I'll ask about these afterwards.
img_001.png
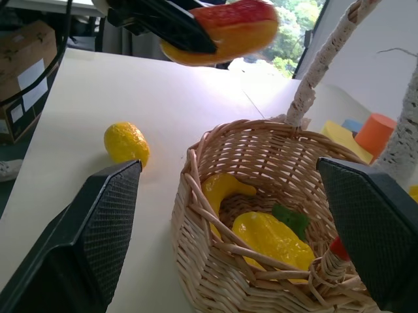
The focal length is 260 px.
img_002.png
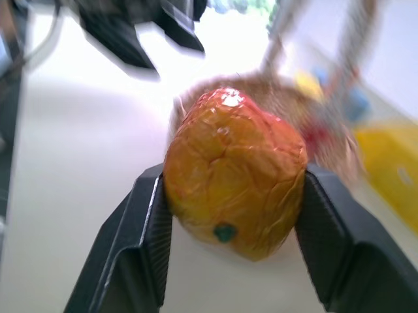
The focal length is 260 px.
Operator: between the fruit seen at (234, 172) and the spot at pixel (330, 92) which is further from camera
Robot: Seen from the camera, of the fruit seen at (234, 172) and the spot at pixel (330, 92) the further one is the spot at pixel (330, 92).
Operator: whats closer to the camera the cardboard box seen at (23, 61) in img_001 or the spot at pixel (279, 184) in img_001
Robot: The nearer to the camera, of the cardboard box seen at (23, 61) in img_001 and the spot at pixel (279, 184) in img_001, is the spot at pixel (279, 184) in img_001.
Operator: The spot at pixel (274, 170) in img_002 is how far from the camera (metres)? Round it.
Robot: Along the camera's viewing axis, the spot at pixel (274, 170) in img_002 is 0.07 metres out.
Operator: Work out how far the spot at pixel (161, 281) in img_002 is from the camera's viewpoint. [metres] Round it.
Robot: The depth of the spot at pixel (161, 281) in img_002 is 0.07 metres.
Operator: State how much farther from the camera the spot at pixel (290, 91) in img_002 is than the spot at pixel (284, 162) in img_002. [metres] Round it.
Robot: Along the optical axis, the spot at pixel (290, 91) in img_002 is offset behind the spot at pixel (284, 162) in img_002 by 0.25 metres.
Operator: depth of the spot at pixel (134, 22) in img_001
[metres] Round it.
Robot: The estimated depth of the spot at pixel (134, 22) in img_001 from the camera is 0.21 metres.
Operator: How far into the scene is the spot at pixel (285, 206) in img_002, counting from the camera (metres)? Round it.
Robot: The distance between the lens and the spot at pixel (285, 206) in img_002 is 0.07 metres.
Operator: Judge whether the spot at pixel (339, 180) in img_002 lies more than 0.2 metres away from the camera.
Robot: No.
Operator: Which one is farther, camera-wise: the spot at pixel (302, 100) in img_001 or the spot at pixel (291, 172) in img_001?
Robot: For the spot at pixel (302, 100) in img_001 versus the spot at pixel (291, 172) in img_001, the deeper object is the spot at pixel (291, 172) in img_001.
